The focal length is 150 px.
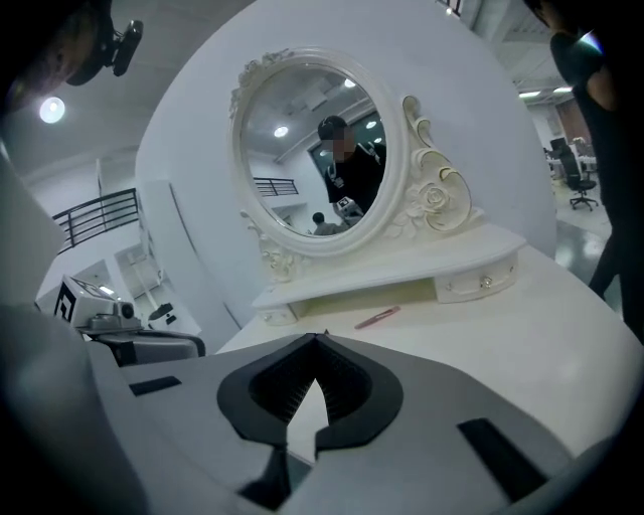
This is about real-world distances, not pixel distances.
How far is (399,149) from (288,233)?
15.15 inches

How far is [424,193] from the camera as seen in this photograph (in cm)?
27.5

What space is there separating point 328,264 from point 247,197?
0.378 meters

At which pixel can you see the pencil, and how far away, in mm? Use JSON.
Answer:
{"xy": [378, 318], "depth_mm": 313}

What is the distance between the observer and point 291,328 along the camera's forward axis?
44.1 centimetres

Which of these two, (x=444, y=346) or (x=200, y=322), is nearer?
(x=444, y=346)

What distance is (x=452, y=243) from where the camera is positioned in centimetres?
26.3

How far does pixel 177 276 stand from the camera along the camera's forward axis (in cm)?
81.3

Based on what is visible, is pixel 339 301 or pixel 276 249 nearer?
pixel 339 301

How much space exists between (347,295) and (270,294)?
28.0 centimetres

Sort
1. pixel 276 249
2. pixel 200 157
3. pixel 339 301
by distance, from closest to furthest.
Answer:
pixel 339 301, pixel 276 249, pixel 200 157

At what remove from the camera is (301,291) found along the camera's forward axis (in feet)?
1.416

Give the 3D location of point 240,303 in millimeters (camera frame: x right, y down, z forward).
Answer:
(-505, 292, 912)

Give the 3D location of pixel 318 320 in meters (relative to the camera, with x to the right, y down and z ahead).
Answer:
(0.001, 0.179, 0.420)

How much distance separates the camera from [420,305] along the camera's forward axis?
281 mm

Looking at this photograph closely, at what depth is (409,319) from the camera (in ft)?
0.872

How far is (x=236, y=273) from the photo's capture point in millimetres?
799

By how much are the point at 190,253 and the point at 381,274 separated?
1228 mm
